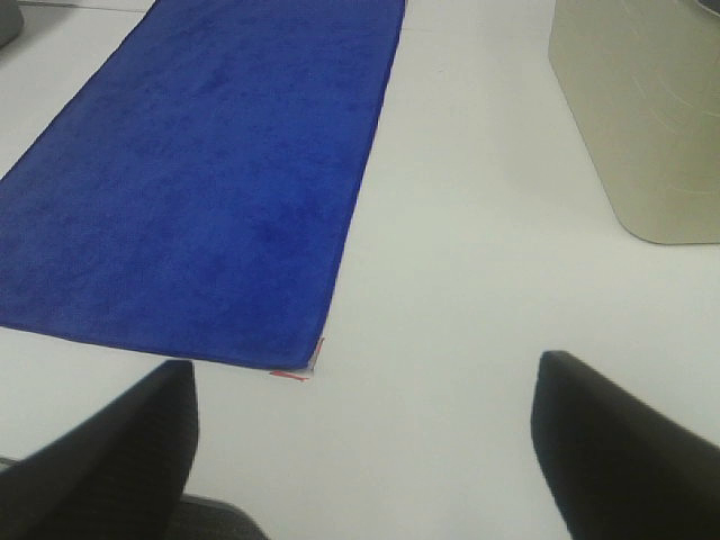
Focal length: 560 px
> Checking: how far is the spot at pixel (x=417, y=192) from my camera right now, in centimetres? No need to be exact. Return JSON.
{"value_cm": 44}
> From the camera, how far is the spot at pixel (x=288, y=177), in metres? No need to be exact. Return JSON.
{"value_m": 0.44}
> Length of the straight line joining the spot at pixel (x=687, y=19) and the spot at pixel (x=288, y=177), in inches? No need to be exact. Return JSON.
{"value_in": 11}
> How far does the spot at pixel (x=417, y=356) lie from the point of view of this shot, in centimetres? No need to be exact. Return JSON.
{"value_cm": 35}
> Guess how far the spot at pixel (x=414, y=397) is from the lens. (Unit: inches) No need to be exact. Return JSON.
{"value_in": 13}
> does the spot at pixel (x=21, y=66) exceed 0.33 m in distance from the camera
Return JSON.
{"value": true}
